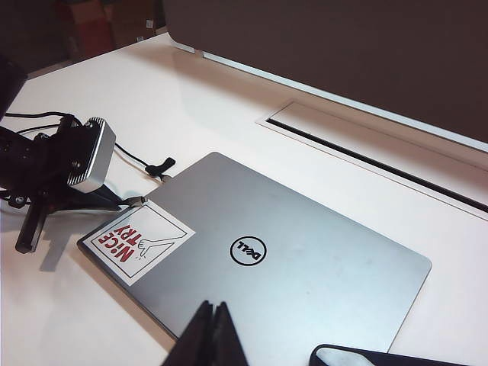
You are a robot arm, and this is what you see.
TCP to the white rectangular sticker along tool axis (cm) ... 23.7
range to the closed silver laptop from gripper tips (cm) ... 28.3
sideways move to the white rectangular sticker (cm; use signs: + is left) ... 12.0
